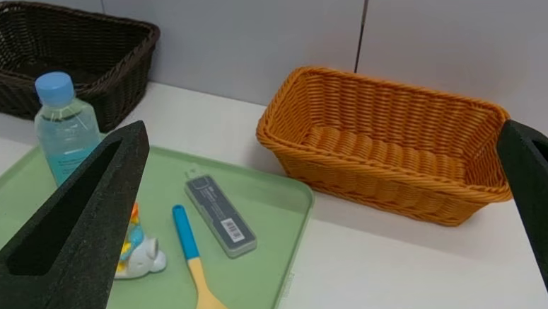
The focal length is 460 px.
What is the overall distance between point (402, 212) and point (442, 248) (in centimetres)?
6.1

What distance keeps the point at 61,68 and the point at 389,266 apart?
61.8 cm

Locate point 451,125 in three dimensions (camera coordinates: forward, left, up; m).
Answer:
(0.615, -0.240, 0.040)

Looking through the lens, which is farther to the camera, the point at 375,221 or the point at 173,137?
the point at 173,137

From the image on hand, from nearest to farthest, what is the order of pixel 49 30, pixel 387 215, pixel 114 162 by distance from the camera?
pixel 114 162, pixel 387 215, pixel 49 30

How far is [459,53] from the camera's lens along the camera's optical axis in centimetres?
57.7

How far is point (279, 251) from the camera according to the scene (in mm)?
507

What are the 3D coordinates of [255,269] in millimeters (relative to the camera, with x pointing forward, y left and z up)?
(488, 19, -122)

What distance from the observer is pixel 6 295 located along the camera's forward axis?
0.224ft

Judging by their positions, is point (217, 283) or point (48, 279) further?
point (217, 283)

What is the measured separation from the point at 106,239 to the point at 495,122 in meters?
0.586

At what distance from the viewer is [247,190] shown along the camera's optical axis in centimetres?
57.9

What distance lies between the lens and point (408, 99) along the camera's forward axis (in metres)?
0.622

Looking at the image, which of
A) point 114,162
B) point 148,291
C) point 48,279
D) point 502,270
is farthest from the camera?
point 502,270

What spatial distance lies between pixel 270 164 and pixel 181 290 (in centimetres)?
22.0

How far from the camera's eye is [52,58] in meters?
0.781

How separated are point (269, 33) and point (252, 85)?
9.6 cm

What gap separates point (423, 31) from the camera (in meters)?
0.576

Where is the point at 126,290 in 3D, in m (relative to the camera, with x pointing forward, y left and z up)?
(0.464, 0.148, -0.137)

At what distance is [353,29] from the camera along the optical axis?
0.606 m

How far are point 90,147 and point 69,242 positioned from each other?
0.426 metres

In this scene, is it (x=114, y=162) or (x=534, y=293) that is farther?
(x=534, y=293)

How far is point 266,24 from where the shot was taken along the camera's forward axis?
64.5 cm
